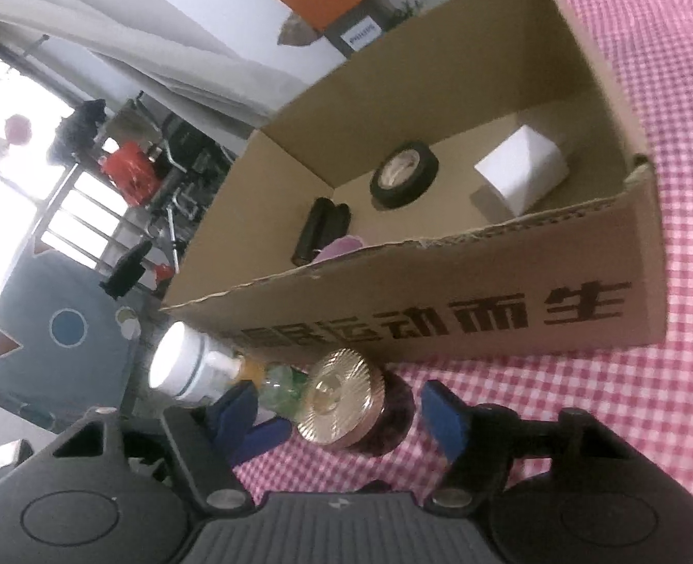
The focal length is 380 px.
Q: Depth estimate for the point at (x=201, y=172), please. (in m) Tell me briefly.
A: It's about 1.547m away.
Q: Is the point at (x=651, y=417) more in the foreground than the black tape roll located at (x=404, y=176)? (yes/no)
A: Yes
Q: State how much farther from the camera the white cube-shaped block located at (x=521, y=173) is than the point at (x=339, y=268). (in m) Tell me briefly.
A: 0.065m farther.
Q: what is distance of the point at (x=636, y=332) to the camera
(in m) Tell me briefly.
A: 0.122m.
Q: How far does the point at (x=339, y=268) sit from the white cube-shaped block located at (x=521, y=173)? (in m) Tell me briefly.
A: roughly 0.136m
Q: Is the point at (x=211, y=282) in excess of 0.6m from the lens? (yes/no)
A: No
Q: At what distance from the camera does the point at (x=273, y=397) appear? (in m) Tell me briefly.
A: Roughly 0.219m from the viewpoint.
